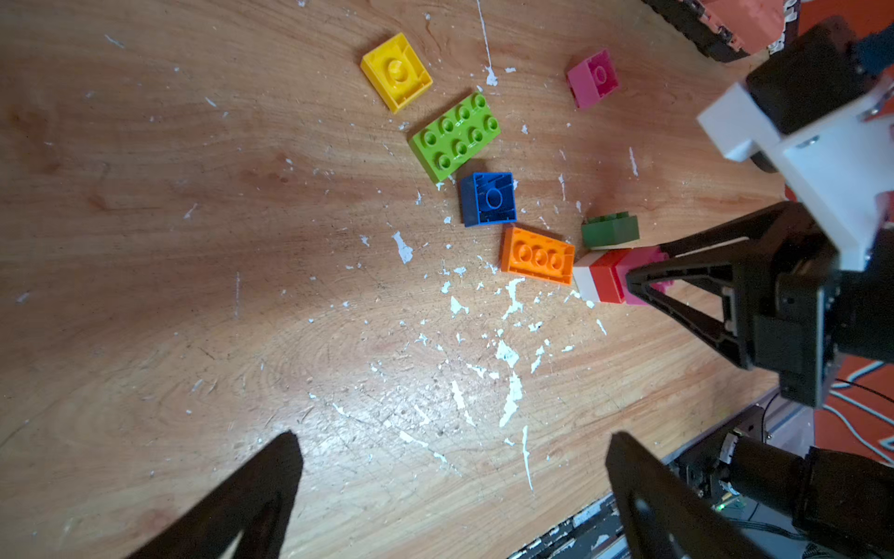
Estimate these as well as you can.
width (the magenta lego brick at (594, 82)) (metres) = 0.04
closer one (the yellow lego brick at (392, 66), the magenta lego brick at (594, 82)) = yellow lego brick
